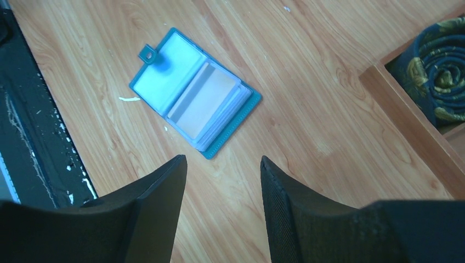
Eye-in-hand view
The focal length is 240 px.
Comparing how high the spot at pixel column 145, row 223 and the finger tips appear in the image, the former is lower.
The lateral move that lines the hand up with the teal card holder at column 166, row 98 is 7.7cm left.
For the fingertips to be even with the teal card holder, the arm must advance 14.9cm.
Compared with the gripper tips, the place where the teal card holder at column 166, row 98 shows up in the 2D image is higher.
